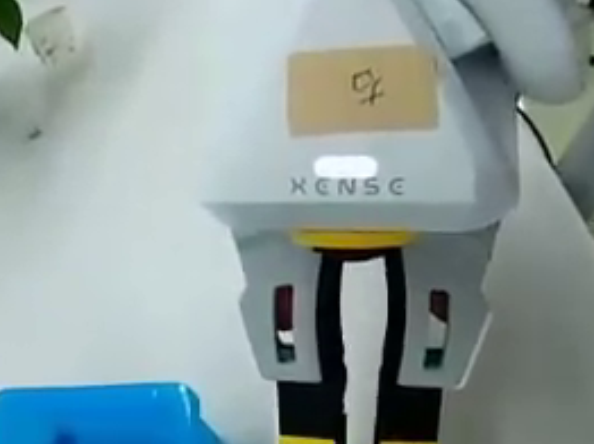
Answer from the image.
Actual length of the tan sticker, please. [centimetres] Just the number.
2.5
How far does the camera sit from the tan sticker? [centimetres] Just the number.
7.8
